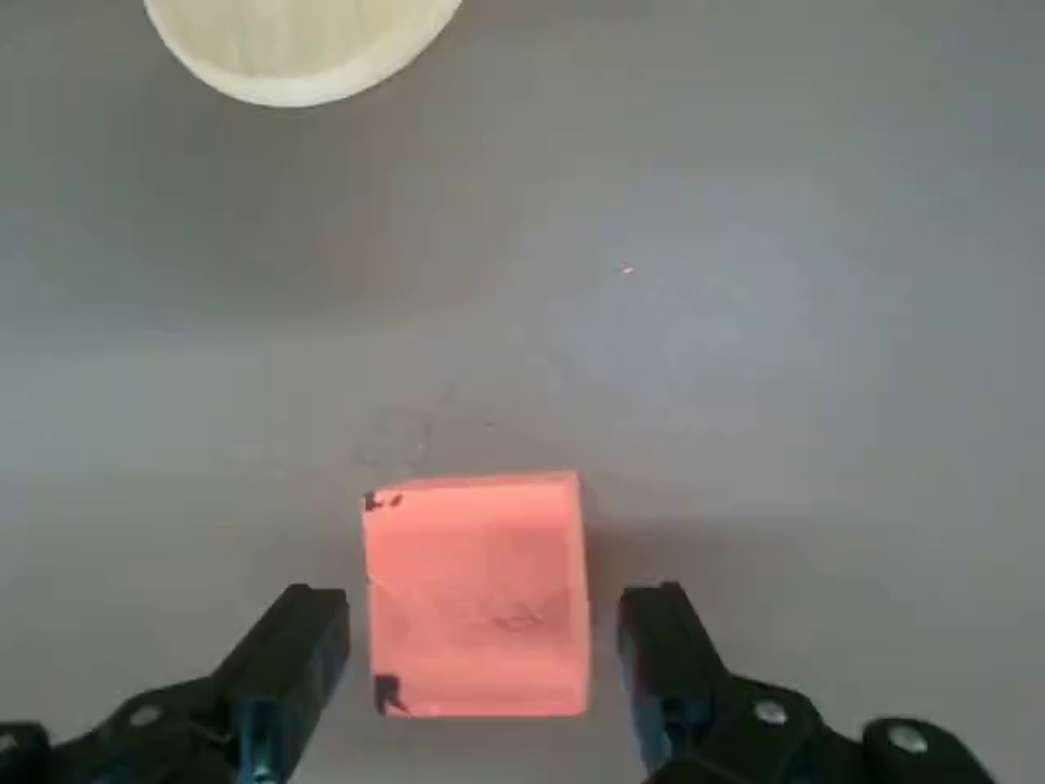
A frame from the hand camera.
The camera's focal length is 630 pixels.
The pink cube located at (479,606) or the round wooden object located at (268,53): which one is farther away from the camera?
the round wooden object
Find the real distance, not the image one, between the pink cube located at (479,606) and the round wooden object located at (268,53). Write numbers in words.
nine inches
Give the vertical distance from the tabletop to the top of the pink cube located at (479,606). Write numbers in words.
three inches
